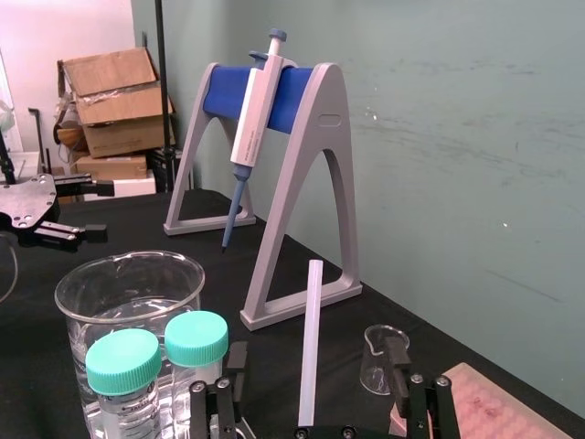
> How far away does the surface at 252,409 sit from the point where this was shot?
That's 11.8 in.
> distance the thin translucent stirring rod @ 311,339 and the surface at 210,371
Around 2.6 in, point to point.
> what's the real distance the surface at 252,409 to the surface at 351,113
Close to 27.4 in.
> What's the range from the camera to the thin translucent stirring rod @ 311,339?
The thin translucent stirring rod @ 311,339 sits about 6.6 in away.
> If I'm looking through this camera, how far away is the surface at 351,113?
32.8 in, roughly.
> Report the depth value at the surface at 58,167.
Close to 94.3 in.
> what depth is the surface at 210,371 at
Close to 7.7 in.
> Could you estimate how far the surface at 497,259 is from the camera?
24.0 in or so.
